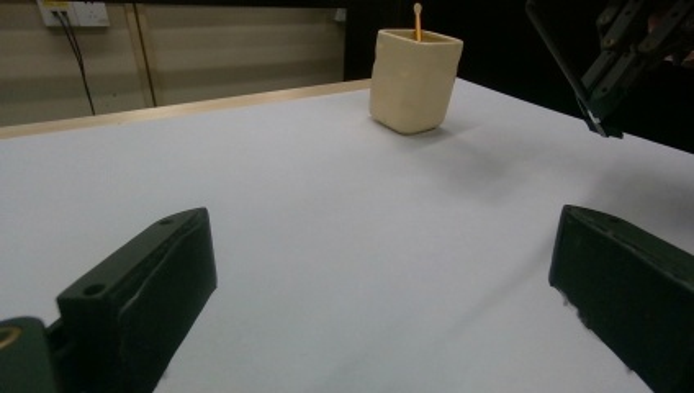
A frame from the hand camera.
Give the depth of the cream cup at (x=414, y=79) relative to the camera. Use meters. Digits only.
0.397
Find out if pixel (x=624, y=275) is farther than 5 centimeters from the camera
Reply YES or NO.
YES
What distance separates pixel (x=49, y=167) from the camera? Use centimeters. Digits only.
30.5
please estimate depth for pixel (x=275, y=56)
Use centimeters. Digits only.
160.3
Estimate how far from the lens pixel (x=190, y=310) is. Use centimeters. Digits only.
7.8
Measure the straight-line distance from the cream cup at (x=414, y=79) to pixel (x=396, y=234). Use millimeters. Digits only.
205
